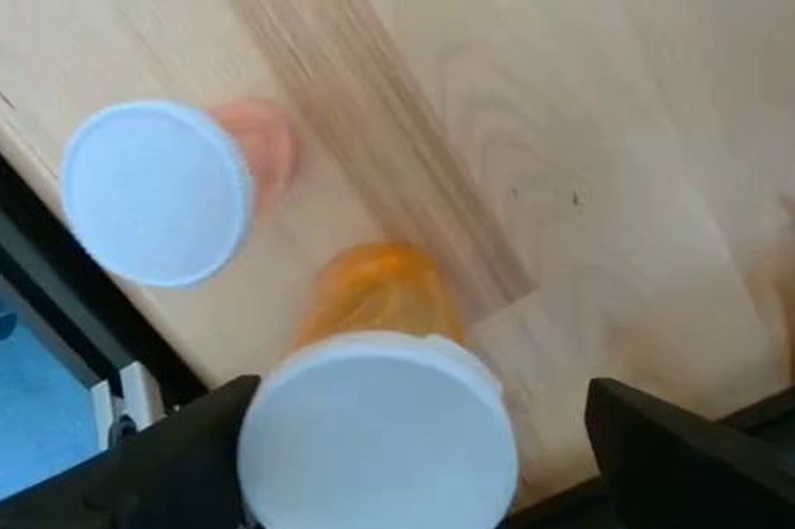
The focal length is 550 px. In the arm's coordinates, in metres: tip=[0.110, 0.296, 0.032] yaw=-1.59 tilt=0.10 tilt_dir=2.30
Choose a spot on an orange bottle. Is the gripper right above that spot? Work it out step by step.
Orange bottle: pixel (379, 284)
Spot straight below the gripper: (435, 388)
Error right in the image ~ -0.013 m
Error up in the image ~ 0.015 m
Image right, in the arm's axes = (cos(yaw), sin(yaw)) = (cos(-1.59), sin(-1.59)) = (-0.019, -1.000)
Image up, in the arm's axes = (-sin(yaw), cos(yaw)) = (1.000, -0.019)
Move = error right * image right + error up * image up = -0.013 * (-0.019, -1.000) + 0.015 * (1.000, -0.019) = (0.015, 0.013) m
Goal = tip + move = (0.110, 0.296) + (0.015, 0.013) = (0.125, 0.309) m
Distance to move = sqrt(0.015**2 + 0.013**2) = 0.01985 m
Lined up (within 0.02 m)? 0.01985 < 0.02, so yes
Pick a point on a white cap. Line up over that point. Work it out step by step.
White cap: pixel (154, 176)
Spot straight below the gripper: (435, 388)
Error right in the image ~ -0.041 m
Error up in the image ~ 0.046 m
Image right, in the arm's axes = (cos(yaw), sin(yaw)) = (cos(-1.59), sin(-1.59)) = (-0.019, -1.000)
Image up, in the arm's axes = (-sin(yaw), cos(yaw)) = (1.000, -0.019)
Move = error right * image right + error up * image up = -0.041 * (-0.019, -1.000) + 0.046 * (1.000, -0.019) = (0.047, 0.040) m
Goal = tip + move = (0.110, 0.296) + (0.047, 0.040) = (0.157, 0.336) m
Distance to move = sqrt(0.047**2 + 0.040**2) = 0.062 m
Lined up before the move (within 0.02 m)? 0.062 >= 0.02, so no
